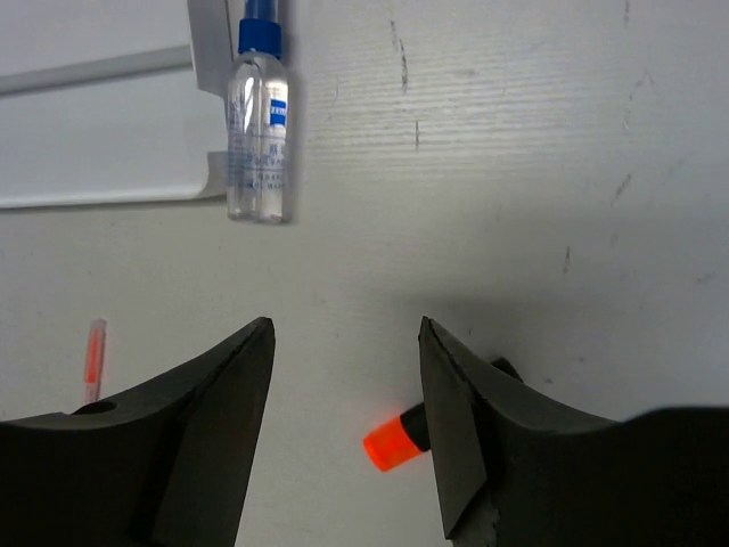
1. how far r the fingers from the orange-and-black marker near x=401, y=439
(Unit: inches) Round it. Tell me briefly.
About 6 in.
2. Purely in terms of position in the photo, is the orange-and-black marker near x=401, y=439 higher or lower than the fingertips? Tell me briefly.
The orange-and-black marker near x=401, y=439 is lower in the photo.
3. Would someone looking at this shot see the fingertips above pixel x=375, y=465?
Yes.
